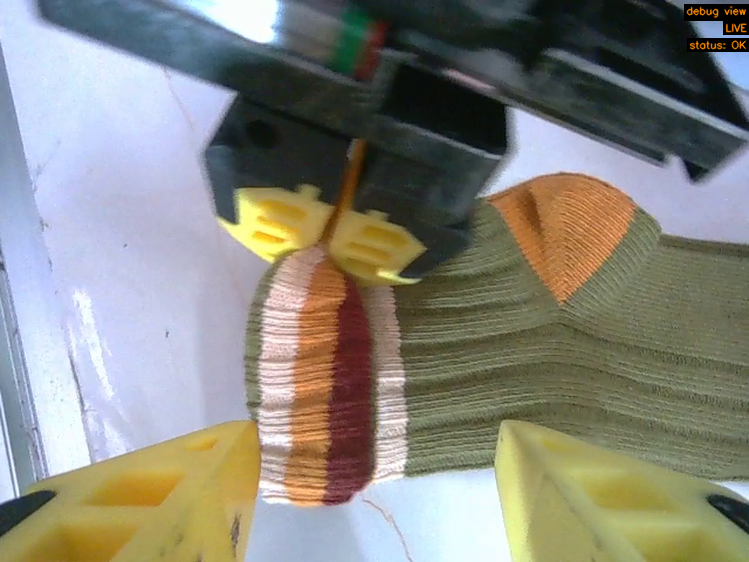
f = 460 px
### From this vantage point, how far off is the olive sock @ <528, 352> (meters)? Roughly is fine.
0.15 m

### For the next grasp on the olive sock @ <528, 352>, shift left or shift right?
right

